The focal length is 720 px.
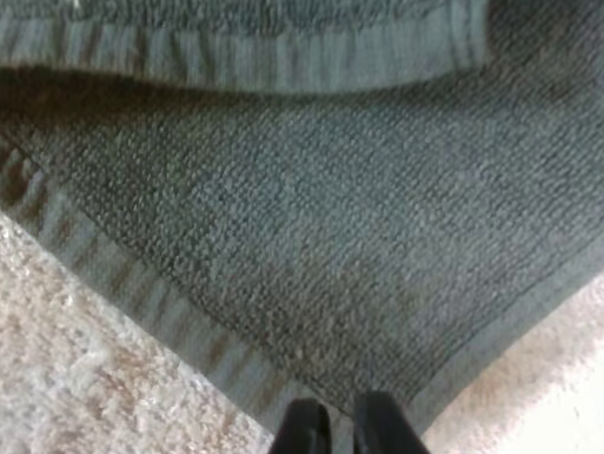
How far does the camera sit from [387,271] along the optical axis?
5.19 inches

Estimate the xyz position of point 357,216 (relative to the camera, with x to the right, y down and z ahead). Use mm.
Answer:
(11, -2, 137)

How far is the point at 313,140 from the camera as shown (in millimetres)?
169

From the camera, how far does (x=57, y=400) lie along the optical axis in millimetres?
179

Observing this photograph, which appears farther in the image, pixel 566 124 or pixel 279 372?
pixel 279 372

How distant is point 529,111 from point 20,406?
5.43 inches

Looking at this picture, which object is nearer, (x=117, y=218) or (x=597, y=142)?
(x=597, y=142)

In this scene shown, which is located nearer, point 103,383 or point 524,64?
point 524,64

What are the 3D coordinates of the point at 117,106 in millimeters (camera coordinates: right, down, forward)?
(-44, -29, 172)

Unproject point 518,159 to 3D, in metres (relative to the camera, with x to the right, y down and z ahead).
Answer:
(0.038, -0.012, 0.125)

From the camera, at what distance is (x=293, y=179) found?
17.0 cm

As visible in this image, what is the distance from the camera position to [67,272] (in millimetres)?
176

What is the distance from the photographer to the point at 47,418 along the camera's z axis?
0.18 m

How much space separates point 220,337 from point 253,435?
0.092 feet

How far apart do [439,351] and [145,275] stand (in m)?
0.07

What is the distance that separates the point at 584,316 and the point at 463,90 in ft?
0.26

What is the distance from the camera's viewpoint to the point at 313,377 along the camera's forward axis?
0.17 metres

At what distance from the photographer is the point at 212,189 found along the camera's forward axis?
173 millimetres

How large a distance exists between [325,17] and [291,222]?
46mm

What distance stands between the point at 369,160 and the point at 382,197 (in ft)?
0.06

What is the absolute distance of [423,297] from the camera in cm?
13.2
